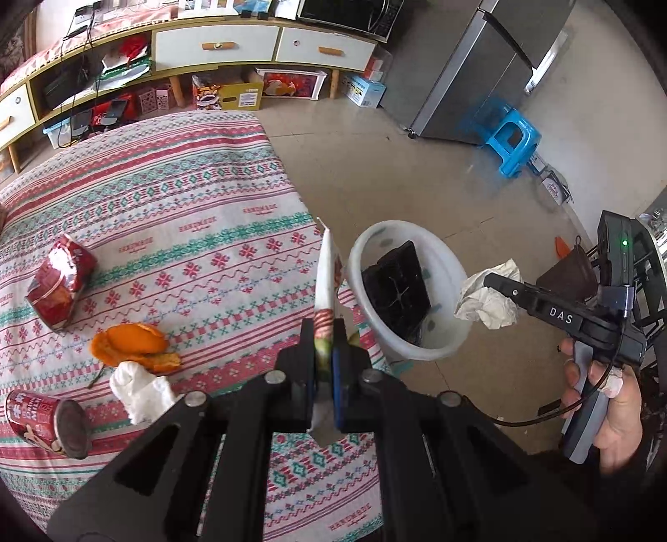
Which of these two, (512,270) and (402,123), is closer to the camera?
(512,270)

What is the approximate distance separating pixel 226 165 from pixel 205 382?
243 mm

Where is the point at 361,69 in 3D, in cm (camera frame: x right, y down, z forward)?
(18.9, -94.6, 98.9)

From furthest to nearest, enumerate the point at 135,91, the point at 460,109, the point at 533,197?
the point at 533,197, the point at 460,109, the point at 135,91

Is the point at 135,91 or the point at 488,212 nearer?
the point at 135,91

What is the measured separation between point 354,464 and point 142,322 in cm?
21.2

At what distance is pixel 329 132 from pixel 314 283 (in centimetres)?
89.4

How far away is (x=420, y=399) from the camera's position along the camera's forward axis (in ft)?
0.229

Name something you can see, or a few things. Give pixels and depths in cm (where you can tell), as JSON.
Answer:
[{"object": "snack wrapper", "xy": [327, 279], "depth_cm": 12.5}, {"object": "patterned cloth", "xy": [188, 217], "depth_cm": 23.5}, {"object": "grey fridge", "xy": [491, 71]}, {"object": "blue plastic stool", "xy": [514, 142]}]

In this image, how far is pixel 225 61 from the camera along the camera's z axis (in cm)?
70.1

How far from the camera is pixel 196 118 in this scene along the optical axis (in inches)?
12.39

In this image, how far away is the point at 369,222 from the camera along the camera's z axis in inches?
29.64

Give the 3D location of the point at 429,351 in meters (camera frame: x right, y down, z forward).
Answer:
(0.113, 0.095, 0.244)

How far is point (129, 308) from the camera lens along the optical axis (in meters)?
0.175

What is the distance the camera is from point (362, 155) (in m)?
0.932

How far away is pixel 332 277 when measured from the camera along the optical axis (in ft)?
0.416

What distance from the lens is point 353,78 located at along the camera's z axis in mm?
1128

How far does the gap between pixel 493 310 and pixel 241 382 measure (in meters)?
0.235
